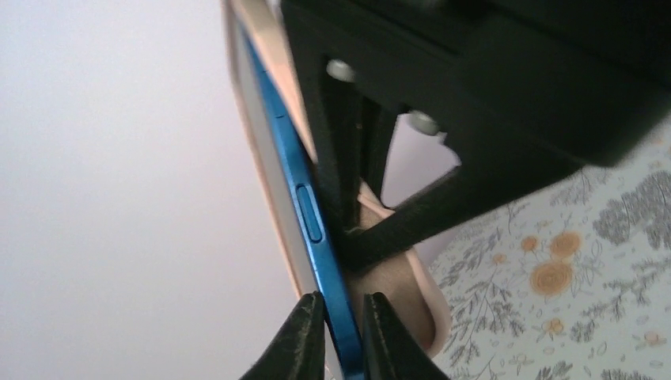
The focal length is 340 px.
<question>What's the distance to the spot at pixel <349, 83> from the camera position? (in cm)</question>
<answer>~8.2 cm</answer>
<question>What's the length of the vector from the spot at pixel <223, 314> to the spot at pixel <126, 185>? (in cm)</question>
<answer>~19.2 cm</answer>
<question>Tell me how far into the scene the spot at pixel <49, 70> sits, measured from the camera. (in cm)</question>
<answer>~34.3 cm</answer>
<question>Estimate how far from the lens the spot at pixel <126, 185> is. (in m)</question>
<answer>~0.377 m</answer>
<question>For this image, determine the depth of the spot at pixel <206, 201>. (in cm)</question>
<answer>~40.2 cm</answer>
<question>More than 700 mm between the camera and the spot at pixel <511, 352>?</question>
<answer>no</answer>
